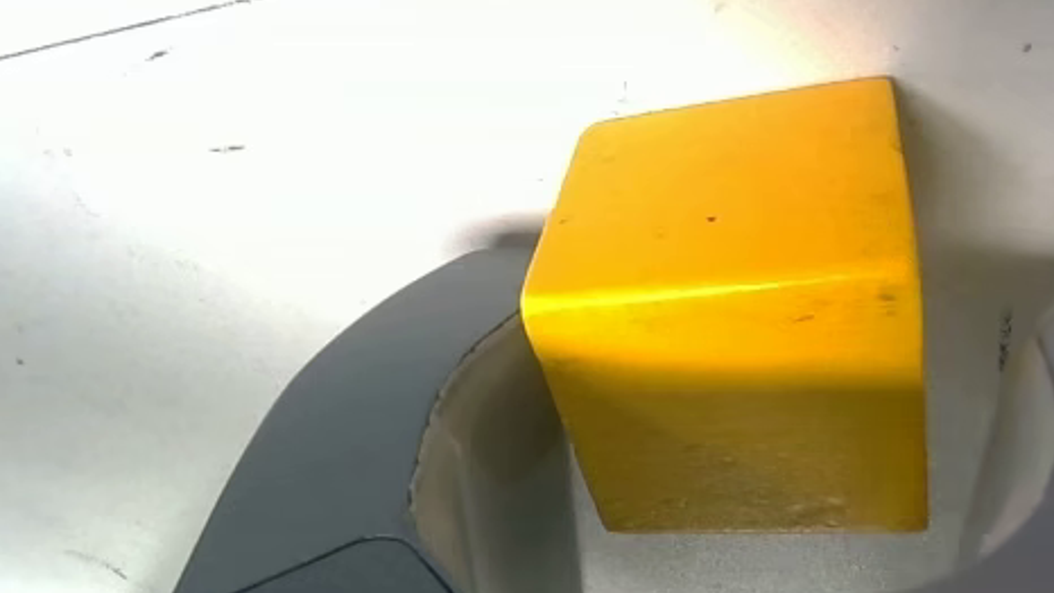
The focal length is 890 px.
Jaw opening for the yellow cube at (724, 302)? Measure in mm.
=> 39 millimeters.
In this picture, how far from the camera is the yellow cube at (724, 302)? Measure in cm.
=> 8.7 centimeters.
